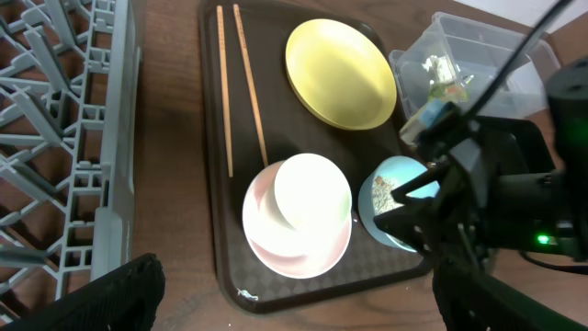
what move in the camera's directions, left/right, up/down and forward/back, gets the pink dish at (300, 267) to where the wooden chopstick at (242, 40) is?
7.7cm left; 27.4cm up; 7.9cm forward
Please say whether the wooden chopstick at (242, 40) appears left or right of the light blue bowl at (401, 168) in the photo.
left
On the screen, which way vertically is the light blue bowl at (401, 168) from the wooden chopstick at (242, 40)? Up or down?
down
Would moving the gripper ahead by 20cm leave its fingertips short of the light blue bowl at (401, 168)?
yes
